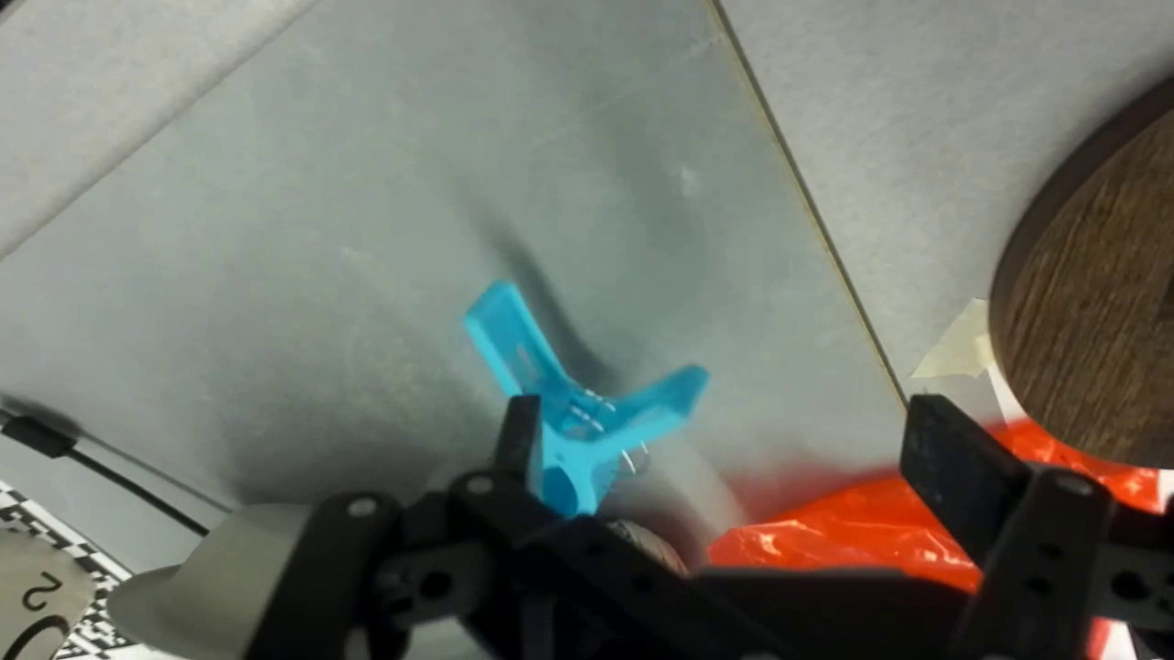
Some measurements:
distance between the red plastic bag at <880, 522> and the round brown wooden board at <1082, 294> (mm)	120
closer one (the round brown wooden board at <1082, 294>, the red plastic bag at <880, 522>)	round brown wooden board
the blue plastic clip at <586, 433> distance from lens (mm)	241
